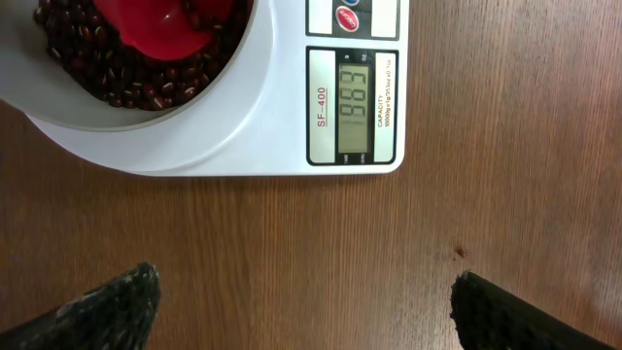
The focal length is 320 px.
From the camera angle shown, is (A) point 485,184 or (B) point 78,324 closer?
(B) point 78,324

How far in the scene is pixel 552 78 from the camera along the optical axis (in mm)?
213

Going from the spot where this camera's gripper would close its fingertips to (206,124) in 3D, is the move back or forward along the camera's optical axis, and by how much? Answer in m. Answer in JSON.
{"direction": "forward", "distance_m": 0.069}

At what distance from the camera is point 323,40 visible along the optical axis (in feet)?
0.594

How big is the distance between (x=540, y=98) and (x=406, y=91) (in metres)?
0.095

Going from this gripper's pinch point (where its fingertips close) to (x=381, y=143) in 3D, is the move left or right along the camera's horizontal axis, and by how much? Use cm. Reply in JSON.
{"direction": "right", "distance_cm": 4.4}

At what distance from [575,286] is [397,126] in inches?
7.38

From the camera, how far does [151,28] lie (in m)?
0.131

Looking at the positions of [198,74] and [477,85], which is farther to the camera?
[477,85]

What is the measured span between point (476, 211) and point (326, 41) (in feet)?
0.505

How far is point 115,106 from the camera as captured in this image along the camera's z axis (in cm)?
15.3

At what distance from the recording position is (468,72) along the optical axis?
20.9cm

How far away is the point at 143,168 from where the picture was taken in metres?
0.168

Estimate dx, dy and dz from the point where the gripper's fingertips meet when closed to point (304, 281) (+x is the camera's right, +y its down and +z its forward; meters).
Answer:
(-0.004, 0.040, 0.126)

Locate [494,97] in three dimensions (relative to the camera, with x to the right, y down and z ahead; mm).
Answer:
(124, -53, 212)

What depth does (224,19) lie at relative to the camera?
0.150 metres

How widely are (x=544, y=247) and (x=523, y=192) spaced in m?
0.045

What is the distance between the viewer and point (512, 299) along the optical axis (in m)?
0.073

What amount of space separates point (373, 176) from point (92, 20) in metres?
0.176

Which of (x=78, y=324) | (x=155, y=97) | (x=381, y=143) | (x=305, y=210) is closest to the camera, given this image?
(x=78, y=324)

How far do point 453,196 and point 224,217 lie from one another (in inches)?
6.20

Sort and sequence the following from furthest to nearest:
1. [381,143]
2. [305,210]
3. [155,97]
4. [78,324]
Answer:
1. [305,210]
2. [381,143]
3. [155,97]
4. [78,324]

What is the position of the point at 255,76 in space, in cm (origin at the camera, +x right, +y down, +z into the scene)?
(-2.9, -5.2, 16.4)

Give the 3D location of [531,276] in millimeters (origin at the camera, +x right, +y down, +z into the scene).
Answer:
(162, 74, 230)

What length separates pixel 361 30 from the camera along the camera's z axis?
0.184m

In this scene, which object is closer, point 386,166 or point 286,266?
point 386,166

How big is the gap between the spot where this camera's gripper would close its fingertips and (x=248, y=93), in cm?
10.8
